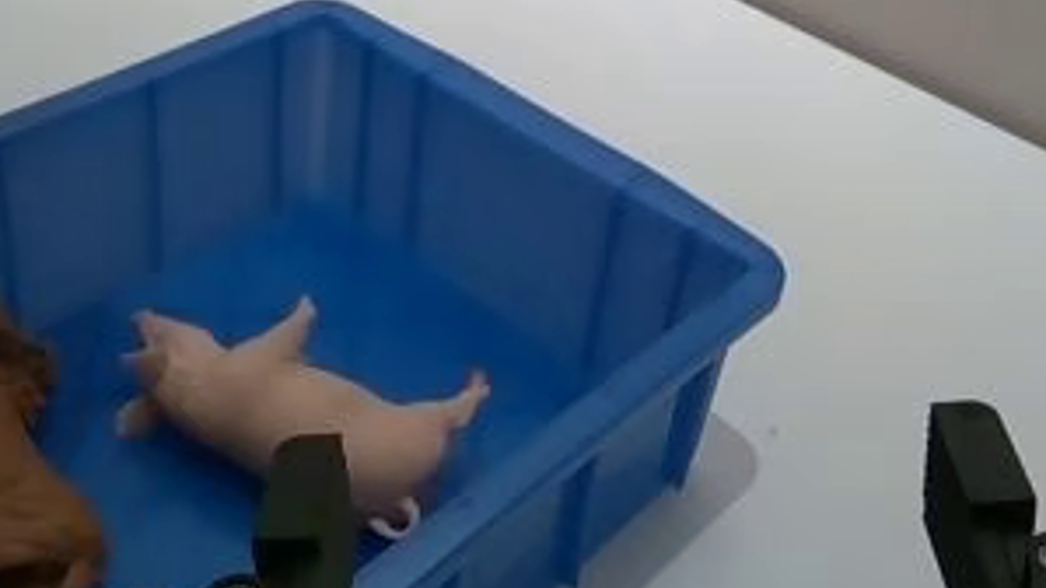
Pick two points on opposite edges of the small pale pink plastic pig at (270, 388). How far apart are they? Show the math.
Actual size ~ 8.4 cm
Edge pixels: (140, 338), (447, 457)
Size in the image = sqrt((447 - 140)**2 + (457 - 338)**2) = 329 px
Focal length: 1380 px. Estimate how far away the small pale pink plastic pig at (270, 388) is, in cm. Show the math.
Distance = focal length * actual size / size in the image = 1380 * 8.4 / 329 = 35.2 cm
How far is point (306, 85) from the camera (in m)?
0.416
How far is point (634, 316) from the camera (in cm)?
37.7
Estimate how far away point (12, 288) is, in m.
0.358
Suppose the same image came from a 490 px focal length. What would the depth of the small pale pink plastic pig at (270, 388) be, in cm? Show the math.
Distance = focal length * actual size / size in the image = 490 * 8.4 / 329 = 12.5 cm
